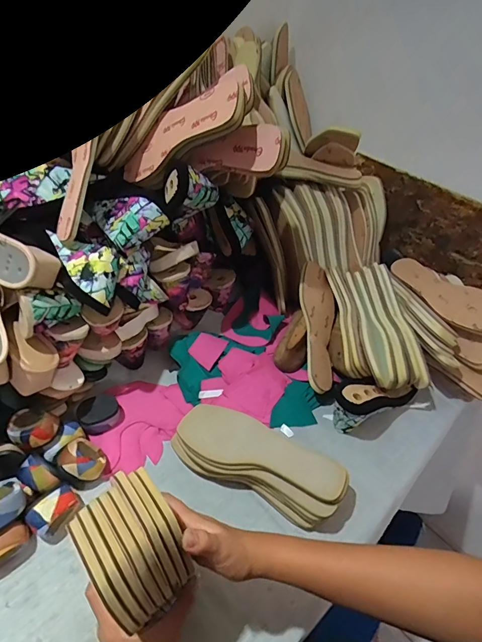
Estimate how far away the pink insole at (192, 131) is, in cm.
54.4
